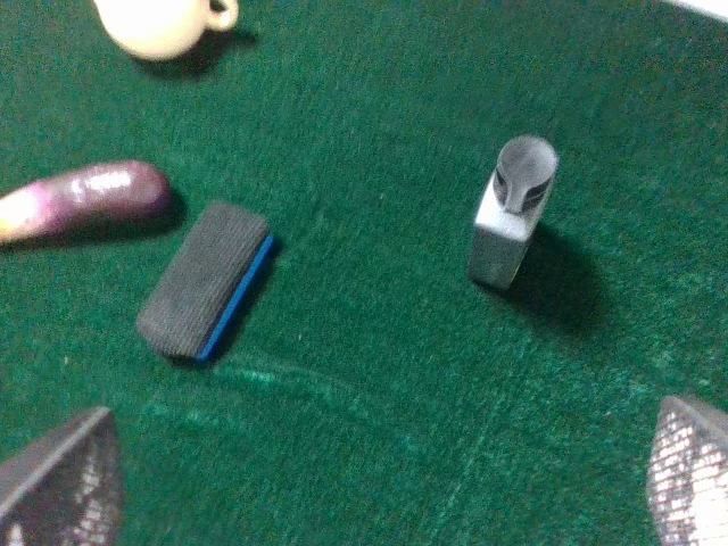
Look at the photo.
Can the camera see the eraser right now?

Yep

